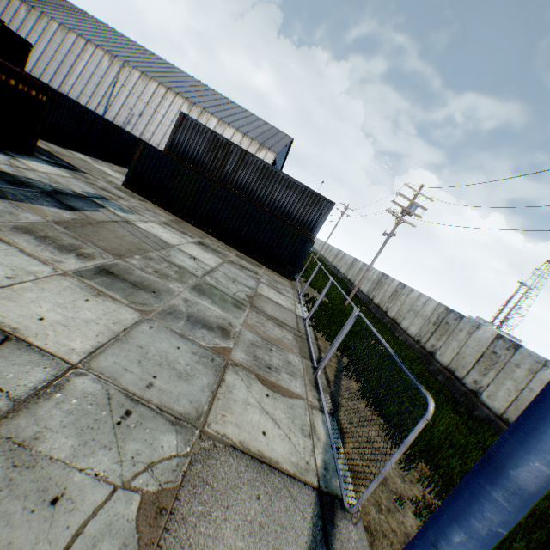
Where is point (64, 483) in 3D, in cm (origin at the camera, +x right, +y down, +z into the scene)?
(-202, 200, 264)

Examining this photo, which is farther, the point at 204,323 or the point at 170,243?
the point at 170,243

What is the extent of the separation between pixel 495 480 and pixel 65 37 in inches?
2413

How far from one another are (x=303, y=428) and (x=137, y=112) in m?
49.4

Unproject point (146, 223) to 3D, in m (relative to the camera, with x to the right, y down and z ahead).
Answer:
(-5.75, -2.29, 12.31)

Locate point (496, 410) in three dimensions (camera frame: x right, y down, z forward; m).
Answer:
(8.98, 5.49, 11.16)

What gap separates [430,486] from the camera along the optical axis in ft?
19.6

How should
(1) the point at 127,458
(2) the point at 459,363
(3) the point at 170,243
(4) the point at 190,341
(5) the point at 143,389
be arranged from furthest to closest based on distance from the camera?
(2) the point at 459,363 > (3) the point at 170,243 > (4) the point at 190,341 > (5) the point at 143,389 > (1) the point at 127,458

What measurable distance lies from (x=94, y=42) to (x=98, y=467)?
58041 mm

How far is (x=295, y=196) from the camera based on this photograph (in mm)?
19406

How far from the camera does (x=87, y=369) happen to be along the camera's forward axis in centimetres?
392

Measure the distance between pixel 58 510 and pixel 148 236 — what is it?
9.58m

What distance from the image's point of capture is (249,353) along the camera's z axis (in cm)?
671

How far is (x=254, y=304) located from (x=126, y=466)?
7.22 metres

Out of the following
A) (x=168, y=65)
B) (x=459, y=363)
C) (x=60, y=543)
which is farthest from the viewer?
(x=168, y=65)

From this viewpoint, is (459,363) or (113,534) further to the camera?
(459,363)

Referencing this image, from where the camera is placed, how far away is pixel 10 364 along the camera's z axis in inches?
134

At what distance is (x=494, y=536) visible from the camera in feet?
5.39

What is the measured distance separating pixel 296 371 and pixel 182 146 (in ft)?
58.5

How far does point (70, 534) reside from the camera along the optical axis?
7.72ft

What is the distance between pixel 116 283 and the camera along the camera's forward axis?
21.1 ft

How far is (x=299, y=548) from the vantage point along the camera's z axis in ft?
10.6

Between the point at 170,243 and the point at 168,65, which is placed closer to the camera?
the point at 170,243
